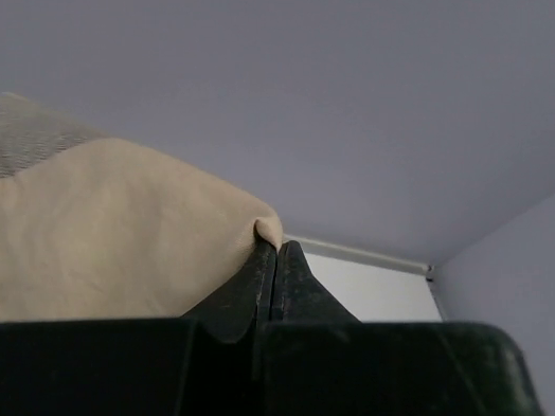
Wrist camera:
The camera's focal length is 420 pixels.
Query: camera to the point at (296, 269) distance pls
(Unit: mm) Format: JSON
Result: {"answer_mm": 114}
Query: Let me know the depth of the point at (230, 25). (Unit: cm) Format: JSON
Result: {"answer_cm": 40.2}
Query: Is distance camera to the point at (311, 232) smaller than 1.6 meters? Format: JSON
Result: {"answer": true}
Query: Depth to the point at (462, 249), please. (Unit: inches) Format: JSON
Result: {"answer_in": 33.6}
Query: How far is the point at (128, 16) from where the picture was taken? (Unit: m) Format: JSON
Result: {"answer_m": 0.382}
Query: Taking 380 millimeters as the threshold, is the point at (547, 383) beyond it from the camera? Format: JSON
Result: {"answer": true}
